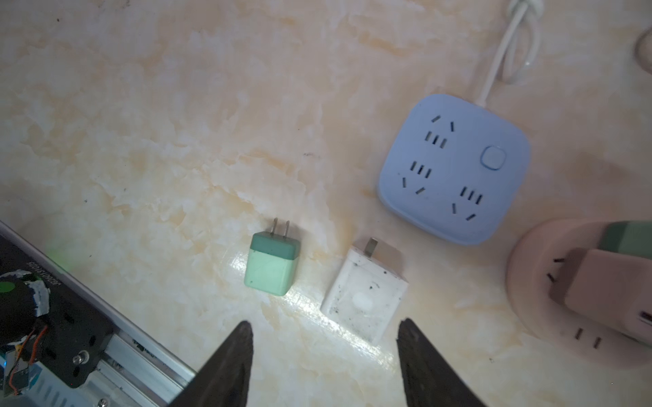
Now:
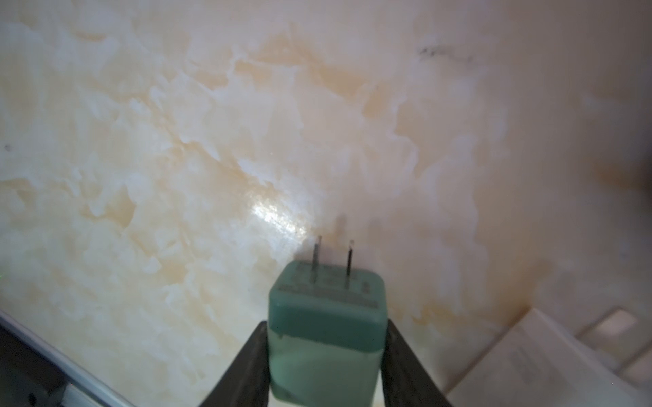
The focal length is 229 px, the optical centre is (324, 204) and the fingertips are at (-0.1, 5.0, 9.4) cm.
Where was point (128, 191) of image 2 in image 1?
[183, 207]
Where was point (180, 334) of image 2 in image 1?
[196, 284]
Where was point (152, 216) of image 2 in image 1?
[193, 219]
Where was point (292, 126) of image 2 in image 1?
[260, 178]
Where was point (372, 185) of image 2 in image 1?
[290, 200]
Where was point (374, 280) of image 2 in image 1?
[292, 237]
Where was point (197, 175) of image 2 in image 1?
[218, 199]
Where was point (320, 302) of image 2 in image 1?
[272, 241]
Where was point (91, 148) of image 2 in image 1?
[169, 188]
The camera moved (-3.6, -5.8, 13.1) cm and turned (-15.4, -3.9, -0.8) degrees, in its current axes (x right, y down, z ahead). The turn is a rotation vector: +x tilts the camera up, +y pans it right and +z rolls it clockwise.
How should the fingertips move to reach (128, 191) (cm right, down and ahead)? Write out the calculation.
In image 1: (183, 207)
Lens distortion: small
Corrected for the turn = (183, 207) rotated by (15.4, 3.9, 0.8) degrees = (200, 143)
Parallax in x = 200 - 128 = 72 px
Pixels from centre = 200 - 324 = -124 px
Depth = (focal length * move right - pixels from centre * move ahead) / parallax = (229 * (-3.6) - (-124) * 13.1) / 72 = (-824.4 - (-1624.4)) / 72 = 800 / 72 = 11.1 cm
Right of the camera = (x - centre x) * depth / focal length = (128 - 324) * 11.1 / 229 = -9.5 cm
Down from the camera = (y - centre y) * depth / focal length = (191 - 204) * 11.1 / 229 = -0.6 cm
From the fingertips = (right, down, depth) - fingertips = (-9.5, -0.6, 11.1) - (-0.1, 5.0, 9.4) = (-9.4, -5.6, 1.7) cm
Would the fingertips close on that exact spot? no
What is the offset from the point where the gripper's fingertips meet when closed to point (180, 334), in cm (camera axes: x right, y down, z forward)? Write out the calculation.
In image 1: (196, 284)
Lens distortion: small
Corrected for the turn = (196, 284) rotated by (15.4, 3.9, 0.8) degrees = (221, 216)
Parallax in y = 216 - 334 = -118 px
Pixels from centre = 216 - 204 = 12 px
Depth = (focal length * move down - pixels from centre * move ahead) / parallax = (229 * (-5.8) - 12 * 13.1) / (-118) = (-1328.2 - 157.2) / (-118) = -1485.4 / (-118) = 12.6 cm
Right of the camera ≈ -8.0 cm
Down from the camera ≈ 6.8 cm
From the fingertips = (right, down, depth) - fingertips = (-8.0, 6.8, 12.6) - (-0.1, 5.0, 9.4) = (-7.9, 1.8, 3.2) cm
Would the fingertips close on that exact spot? no
